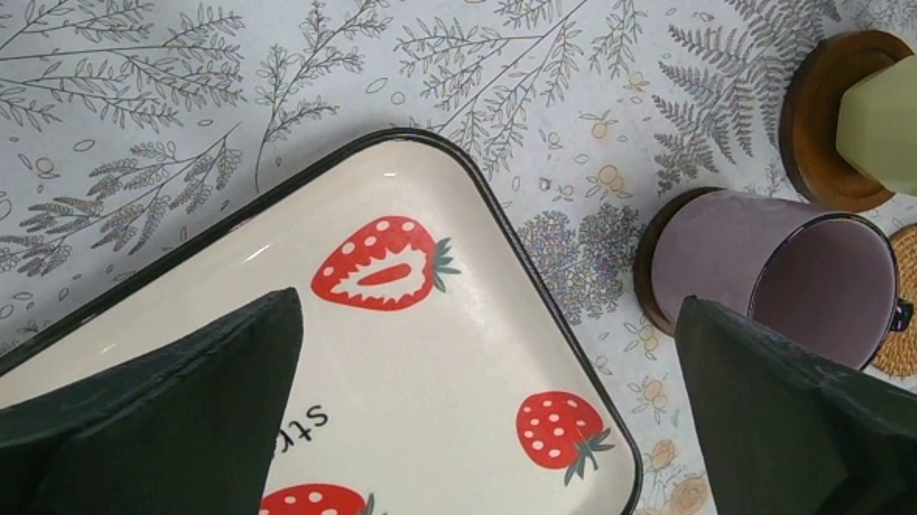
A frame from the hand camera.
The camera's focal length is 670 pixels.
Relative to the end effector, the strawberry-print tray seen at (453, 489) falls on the left.
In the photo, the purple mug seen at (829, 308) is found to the right of the gripper.
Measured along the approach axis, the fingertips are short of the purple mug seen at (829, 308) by 11 cm.
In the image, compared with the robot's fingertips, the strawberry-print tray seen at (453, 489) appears lower.
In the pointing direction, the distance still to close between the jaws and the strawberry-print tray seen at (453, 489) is 4 cm.
